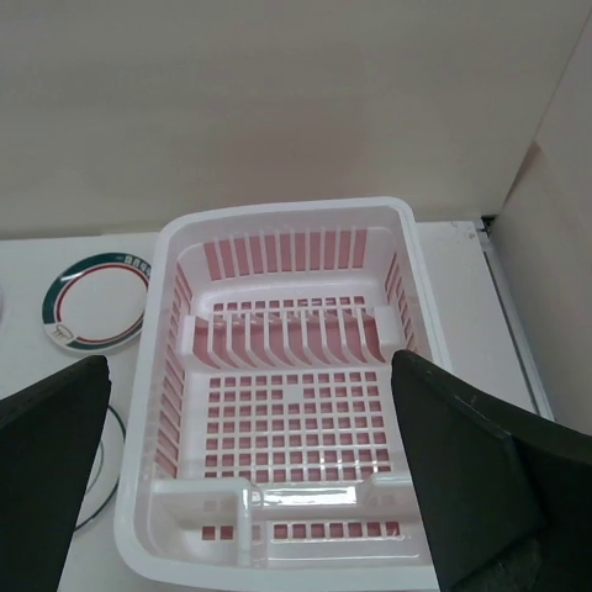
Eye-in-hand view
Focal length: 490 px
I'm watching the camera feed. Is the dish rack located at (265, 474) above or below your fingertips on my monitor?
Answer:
In the image, the dish rack located at (265, 474) is below the fingertips.
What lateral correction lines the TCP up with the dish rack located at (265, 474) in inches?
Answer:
Close to 0.2 inches right.
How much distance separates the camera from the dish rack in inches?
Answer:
I'd estimate 22.0 inches.
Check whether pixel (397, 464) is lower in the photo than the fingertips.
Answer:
Yes.
